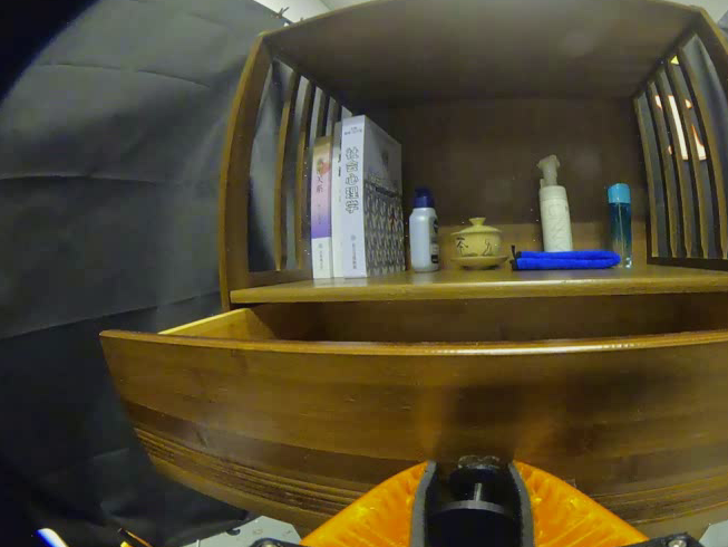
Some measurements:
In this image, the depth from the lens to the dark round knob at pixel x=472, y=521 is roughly 8.7 centimetres.
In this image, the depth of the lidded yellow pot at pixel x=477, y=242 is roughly 48.2 centimetres.
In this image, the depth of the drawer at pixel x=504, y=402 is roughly 12.1 centimetres.
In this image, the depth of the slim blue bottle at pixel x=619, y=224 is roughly 42.8 centimetres.
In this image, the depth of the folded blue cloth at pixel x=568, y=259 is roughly 39.7 centimetres.
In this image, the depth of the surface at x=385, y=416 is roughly 14.0 centimetres.
